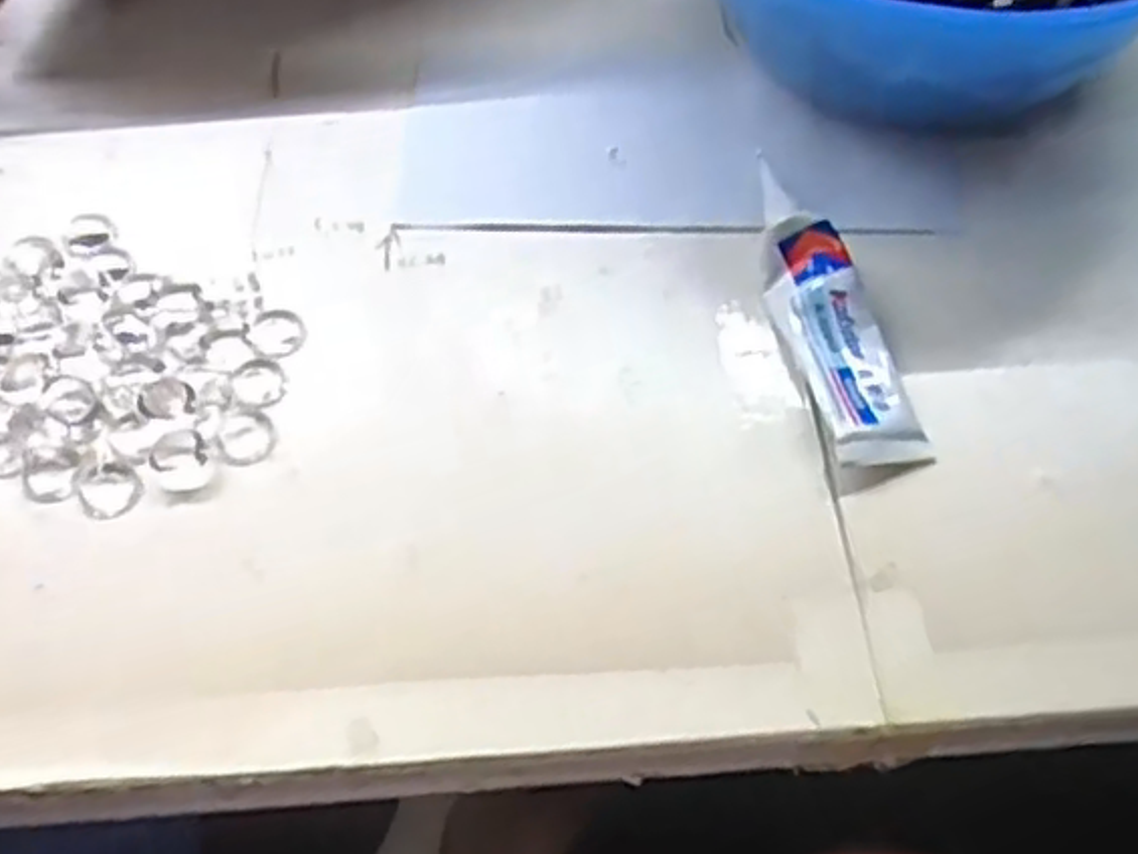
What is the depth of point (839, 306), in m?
0.424
